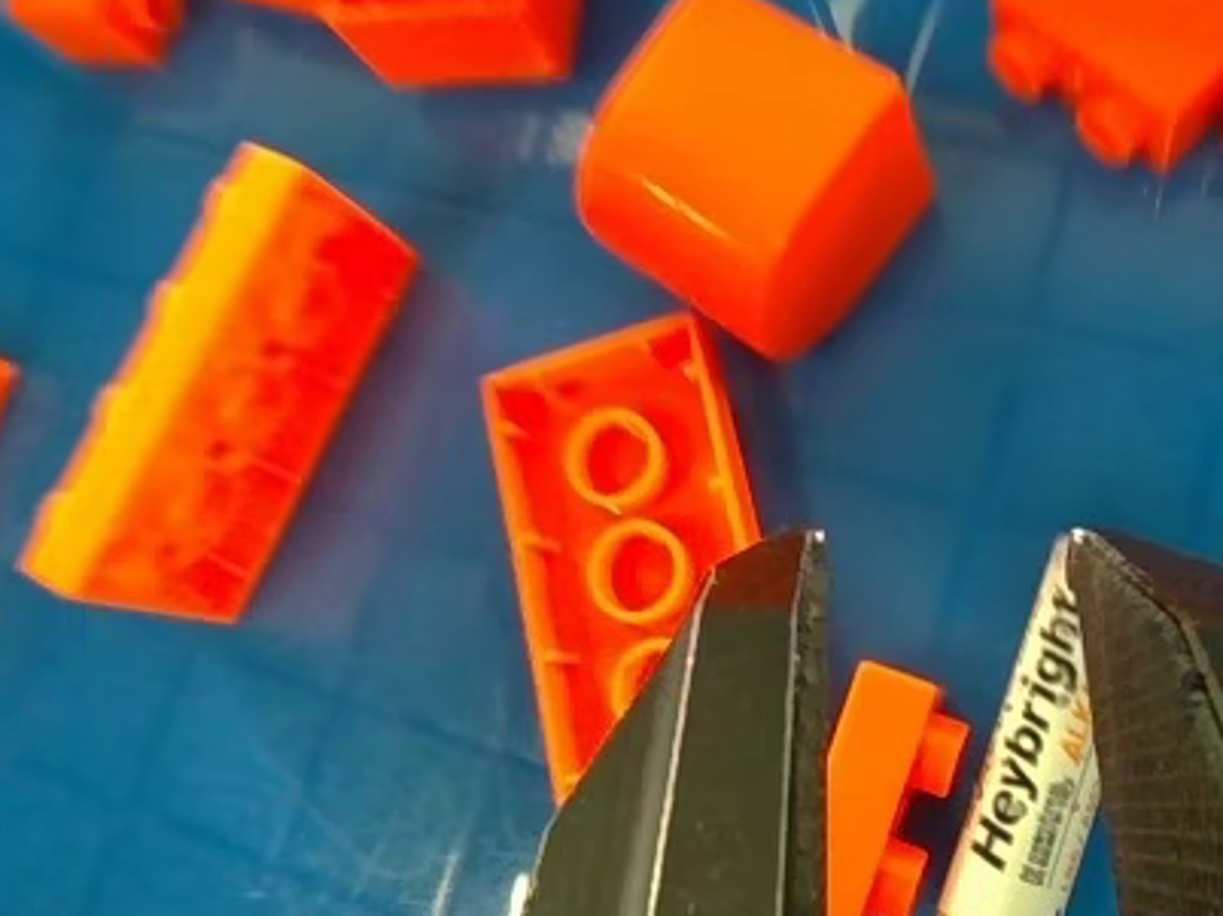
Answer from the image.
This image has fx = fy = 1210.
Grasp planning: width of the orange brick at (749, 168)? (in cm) 4.2cm
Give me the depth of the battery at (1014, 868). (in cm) 14.1cm
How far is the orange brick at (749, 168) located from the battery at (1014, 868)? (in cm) 8.9cm
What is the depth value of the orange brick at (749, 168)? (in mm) 146mm
